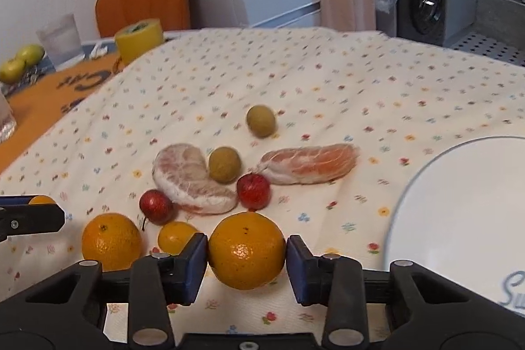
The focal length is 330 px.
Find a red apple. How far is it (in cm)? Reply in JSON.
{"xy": [252, 186], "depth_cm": 22.3}
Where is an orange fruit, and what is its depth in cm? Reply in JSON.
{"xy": [247, 252], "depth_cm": 12.9}
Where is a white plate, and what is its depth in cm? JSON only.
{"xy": [501, 214], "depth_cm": 16.7}
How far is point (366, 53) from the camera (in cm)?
38.1
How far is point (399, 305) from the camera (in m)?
0.072
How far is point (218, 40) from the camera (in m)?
0.491
